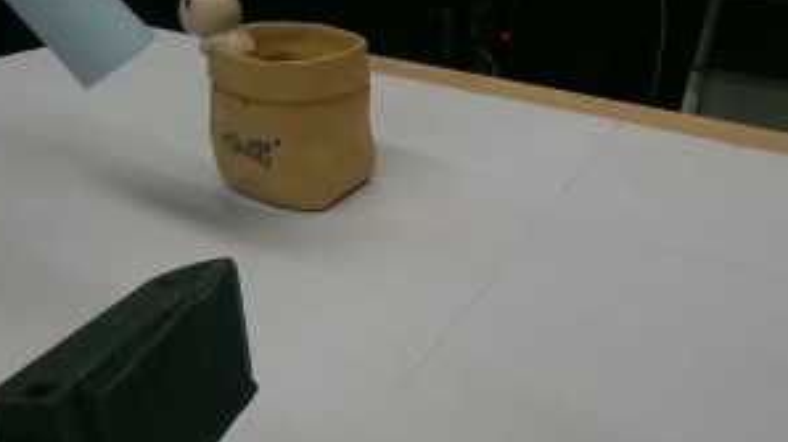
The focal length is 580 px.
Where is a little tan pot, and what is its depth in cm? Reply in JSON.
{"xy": [289, 96], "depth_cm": 25.9}
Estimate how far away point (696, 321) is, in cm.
23.3
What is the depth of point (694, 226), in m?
0.293
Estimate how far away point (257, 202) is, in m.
0.302
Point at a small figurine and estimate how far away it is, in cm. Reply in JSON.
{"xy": [210, 17], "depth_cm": 25.6}
